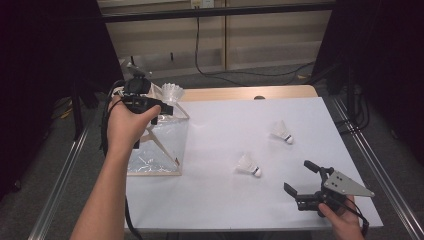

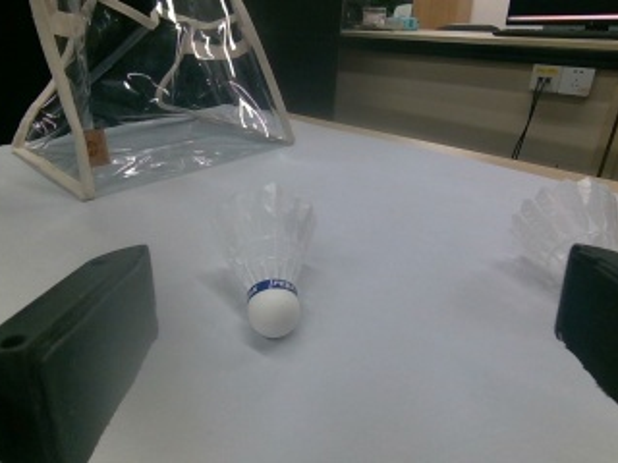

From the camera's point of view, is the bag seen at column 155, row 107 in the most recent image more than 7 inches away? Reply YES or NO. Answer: YES
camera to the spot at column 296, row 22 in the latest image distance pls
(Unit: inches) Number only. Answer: 41.9
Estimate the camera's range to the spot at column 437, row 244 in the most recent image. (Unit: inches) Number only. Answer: 11.6
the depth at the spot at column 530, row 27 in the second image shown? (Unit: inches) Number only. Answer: 59.9
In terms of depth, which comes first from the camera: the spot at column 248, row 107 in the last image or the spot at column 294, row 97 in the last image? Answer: spot at column 248, row 107 in the last image
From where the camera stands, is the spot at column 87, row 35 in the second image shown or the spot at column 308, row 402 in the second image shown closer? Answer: spot at column 308, row 402 in the second image shown
